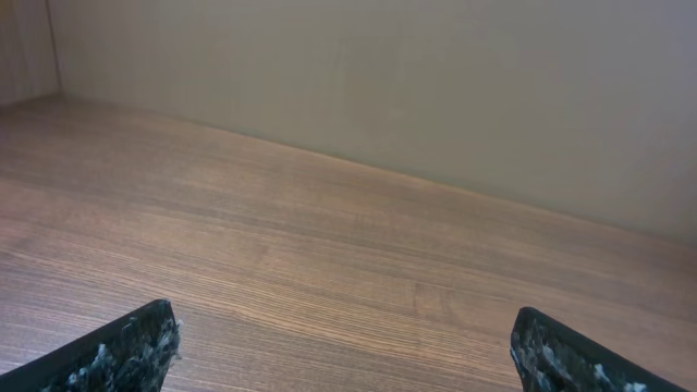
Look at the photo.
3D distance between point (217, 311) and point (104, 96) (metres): 0.548
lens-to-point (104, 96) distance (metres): 0.631
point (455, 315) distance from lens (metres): 0.352
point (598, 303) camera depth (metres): 0.422
